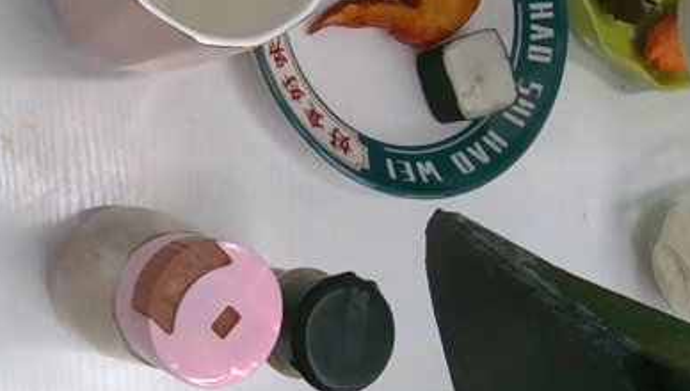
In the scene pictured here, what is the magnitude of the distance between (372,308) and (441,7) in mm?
184

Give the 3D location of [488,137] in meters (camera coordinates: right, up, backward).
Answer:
(0.073, 0.031, -0.425)

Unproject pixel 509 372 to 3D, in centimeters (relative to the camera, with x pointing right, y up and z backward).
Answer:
(2.2, -2.4, -11.6)

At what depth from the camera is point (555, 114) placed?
47.4 cm

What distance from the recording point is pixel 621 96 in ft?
1.657

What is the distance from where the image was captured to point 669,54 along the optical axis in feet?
1.610

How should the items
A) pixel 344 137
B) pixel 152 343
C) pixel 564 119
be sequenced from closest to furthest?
pixel 152 343, pixel 344 137, pixel 564 119

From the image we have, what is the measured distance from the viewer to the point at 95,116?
1.067ft

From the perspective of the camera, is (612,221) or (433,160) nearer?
(433,160)

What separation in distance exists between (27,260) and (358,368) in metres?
0.145

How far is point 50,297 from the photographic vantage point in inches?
12.42

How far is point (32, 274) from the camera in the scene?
1.024ft

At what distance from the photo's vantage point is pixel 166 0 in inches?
13.05

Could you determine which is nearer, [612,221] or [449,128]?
[449,128]

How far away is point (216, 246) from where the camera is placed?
24.4 centimetres

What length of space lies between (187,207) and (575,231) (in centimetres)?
24.4

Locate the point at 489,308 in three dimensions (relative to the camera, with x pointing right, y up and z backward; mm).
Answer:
(21, -17, -123)

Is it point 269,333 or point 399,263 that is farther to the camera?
point 399,263

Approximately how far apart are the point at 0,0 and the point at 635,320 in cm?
28.6

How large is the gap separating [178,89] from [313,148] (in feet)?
0.222

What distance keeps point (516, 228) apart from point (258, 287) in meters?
0.242

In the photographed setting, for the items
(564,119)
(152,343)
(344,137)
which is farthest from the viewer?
(564,119)

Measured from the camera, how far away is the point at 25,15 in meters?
0.307
